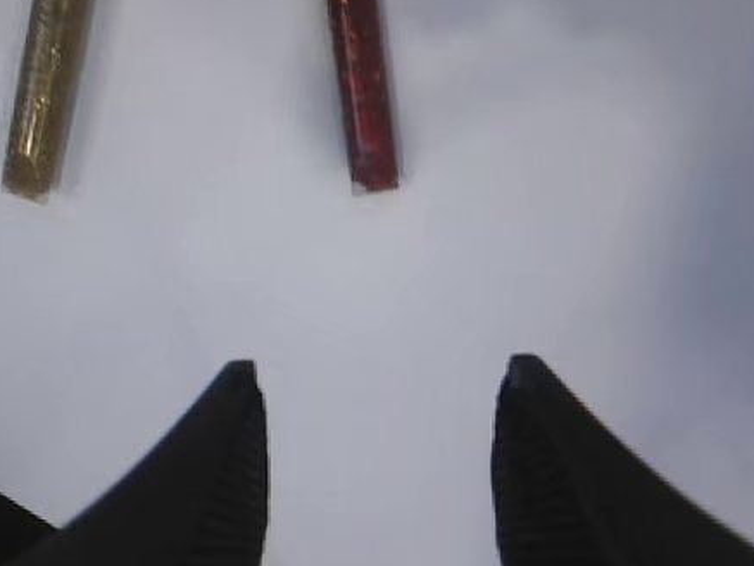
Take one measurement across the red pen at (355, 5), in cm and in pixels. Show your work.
Real size ~ 1.4 cm
Edge pixels: (328, 9), (379, 2)
Size in the image = sqrt((379 - 328)**2 + (9 - 2)**2) = 51 px
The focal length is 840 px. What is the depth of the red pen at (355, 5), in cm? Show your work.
Distance from the camera = focal length * real size / size in the image = 840 * 1.4 / 51 = 23.1 cm
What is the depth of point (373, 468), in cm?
27.9
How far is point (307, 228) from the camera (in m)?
0.26
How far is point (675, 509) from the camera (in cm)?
8.0
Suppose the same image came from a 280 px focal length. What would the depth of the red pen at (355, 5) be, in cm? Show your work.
Distance from the camera = focal length * real size / size in the image = 280 * 1.4 / 51 = 7.7 cm
